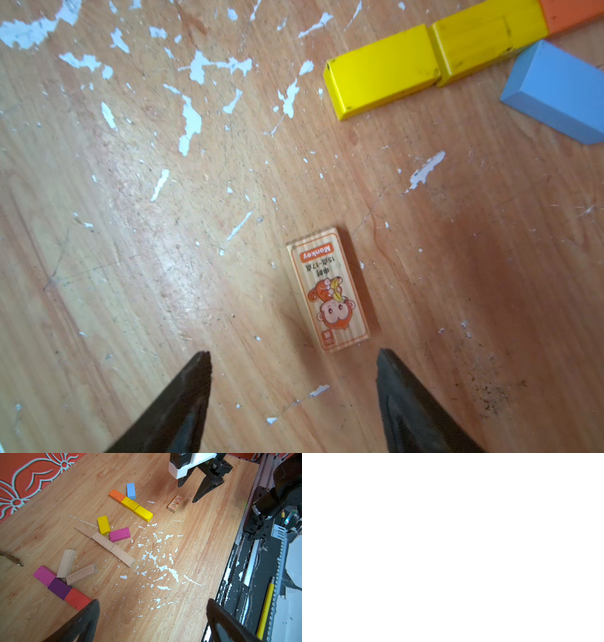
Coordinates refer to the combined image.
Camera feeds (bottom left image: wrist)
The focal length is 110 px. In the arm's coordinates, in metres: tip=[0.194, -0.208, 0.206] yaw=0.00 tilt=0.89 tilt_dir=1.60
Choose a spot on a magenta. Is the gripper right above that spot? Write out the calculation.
Magenta: pixel (44, 574)
Where the gripper would land: (155, 598)
Gap right in the picture ≈ -0.302 m
Gap up in the picture ≈ 0.054 m
Picture right, in the arm's axes = (cos(yaw), sin(yaw)) = (cos(0.00), sin(0.00)) = (1.000, 0.000)
Picture up, in the arm's axes = (-sin(yaw), cos(yaw)) = (0.000, 1.000)
Move = gap right × picture right + gap up × picture up = -0.302 × (1.000, 0.000) + 0.054 × (0.000, 1.000) = (-0.302, 0.054) m
New position = tip + move = (0.194, -0.208) + (-0.302, 0.054) = (-0.108, -0.154) m
Length of the move = √((-0.302)² + 0.054²) = 0.307 m
Lined up (within 0.02 m)? 0.307 ≥ 0.02, so no
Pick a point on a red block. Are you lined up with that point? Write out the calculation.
Red block: pixel (76, 598)
Where the gripper would land: (155, 598)
Gap right in the picture ≈ -0.196 m
Gap up in the picture ≈ 0.000 m
Picture right, in the arm's axes = (cos(yaw), sin(yaw)) = (cos(0.00), sin(0.00)) = (1.000, 0.000)
Picture up, in the arm's axes = (-sin(yaw), cos(yaw)) = (0.000, 1.000)
Move = gap right × picture right + gap up × picture up = -0.196 × (1.000, 0.000) + 0.000 × (0.000, 1.000) = (-0.196, 0.000) m
New position = tip + move = (0.194, -0.208) + (-0.196, 0.000) = (-0.002, -0.208) m
Length of the move = √((-0.196)² + 0.000²) = 0.196 m
Lined up (within 0.02 m)? 0.196 ≥ 0.02, so no
